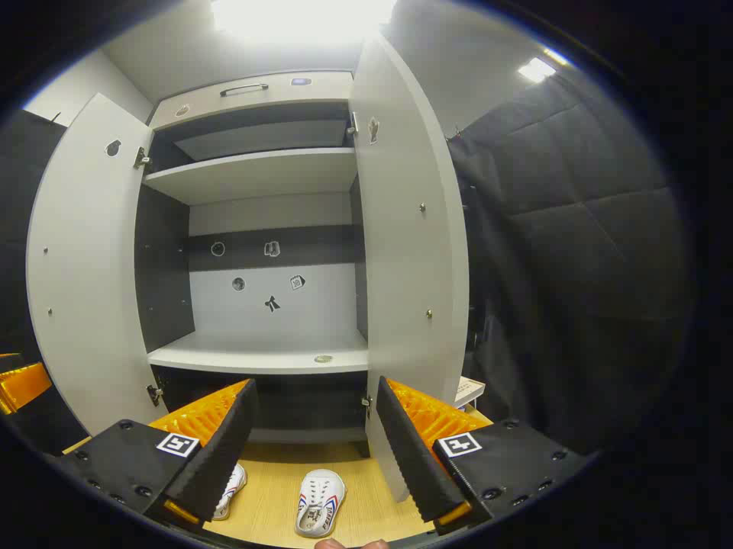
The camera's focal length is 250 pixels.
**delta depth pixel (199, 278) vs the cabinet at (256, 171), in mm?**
Roughly 134 mm.

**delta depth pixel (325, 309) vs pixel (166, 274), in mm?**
Roughly 220 mm.

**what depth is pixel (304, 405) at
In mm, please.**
Roughly 513 mm.

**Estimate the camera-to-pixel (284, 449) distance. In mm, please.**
Roughly 429 mm.

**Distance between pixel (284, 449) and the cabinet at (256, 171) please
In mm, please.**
Roughly 765 mm.

